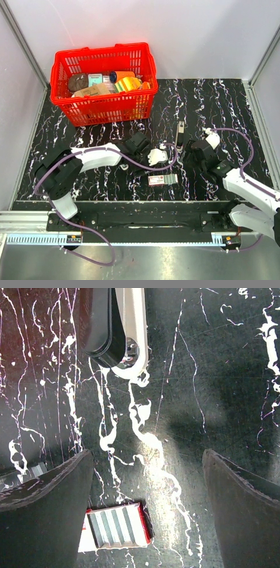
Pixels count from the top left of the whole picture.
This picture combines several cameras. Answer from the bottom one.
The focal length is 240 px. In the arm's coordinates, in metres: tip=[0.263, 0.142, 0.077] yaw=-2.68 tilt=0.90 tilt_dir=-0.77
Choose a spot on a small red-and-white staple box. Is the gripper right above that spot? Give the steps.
Small red-and-white staple box: at (117, 526)
Where the gripper would land: (178, 446)
Error right in the image ≈ -0.063 m
Error up in the image ≈ -0.082 m
Image right, in the arm's axes = (cos(yaw), sin(yaw)) = (cos(-2.68), sin(-2.68)) = (-0.895, -0.445)
Image up, in the arm's axes = (-sin(yaw), cos(yaw)) = (0.445, -0.895)
Move = error right × image right + error up × image up = -0.063 × (-0.895, -0.445) + (-0.082) × (0.445, -0.895) = (0.020, 0.101) m
Target = tip + move = (0.263, 0.142) + (0.020, 0.101) = (0.283, 0.243) m
Distance to move = √(0.020² + 0.101²) = 0.103 m
Lined up (within 0.02 m)? 0.103 ≥ 0.02, so no
